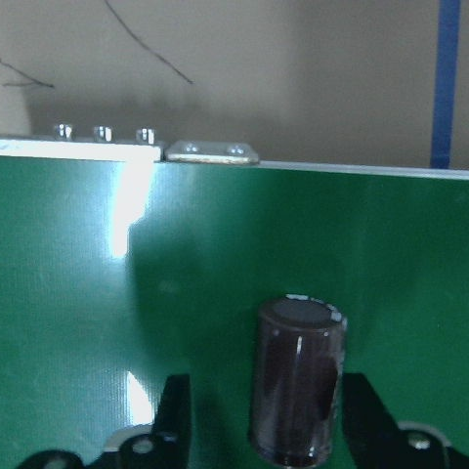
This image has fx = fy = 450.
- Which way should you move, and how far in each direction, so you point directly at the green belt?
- Left 0.080 m, up 0.043 m
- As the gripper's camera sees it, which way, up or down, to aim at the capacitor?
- Up
